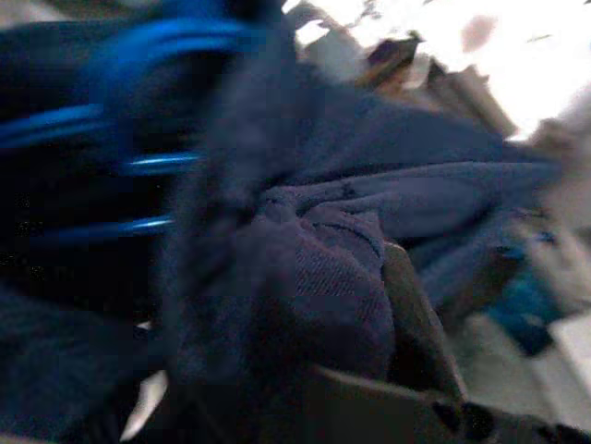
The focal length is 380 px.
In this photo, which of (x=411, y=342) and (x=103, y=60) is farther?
(x=103, y=60)

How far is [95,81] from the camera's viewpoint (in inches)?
4.54

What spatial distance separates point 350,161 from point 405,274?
1.99 inches

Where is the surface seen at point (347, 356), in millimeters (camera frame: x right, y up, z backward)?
(10, -25, -68)

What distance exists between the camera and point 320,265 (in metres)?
0.070

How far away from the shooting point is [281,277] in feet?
0.225

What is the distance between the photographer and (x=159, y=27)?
4.44 inches

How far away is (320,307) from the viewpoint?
6.7cm

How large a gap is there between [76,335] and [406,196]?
0.366 feet

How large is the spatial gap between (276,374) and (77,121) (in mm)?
105

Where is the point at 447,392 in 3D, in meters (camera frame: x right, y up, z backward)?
(0.027, -0.031, -0.065)

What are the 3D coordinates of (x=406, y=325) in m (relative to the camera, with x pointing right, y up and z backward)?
(0.022, -0.021, -0.074)

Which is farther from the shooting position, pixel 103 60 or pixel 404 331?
pixel 103 60

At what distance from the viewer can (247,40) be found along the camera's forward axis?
11.4 centimetres

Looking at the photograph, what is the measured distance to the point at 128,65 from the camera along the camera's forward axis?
4.51 inches

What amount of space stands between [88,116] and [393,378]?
11.8cm

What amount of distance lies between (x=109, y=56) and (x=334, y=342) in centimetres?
10.5

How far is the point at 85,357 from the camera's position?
0.359 feet

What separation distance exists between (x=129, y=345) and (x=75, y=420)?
2.5 cm

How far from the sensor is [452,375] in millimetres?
66
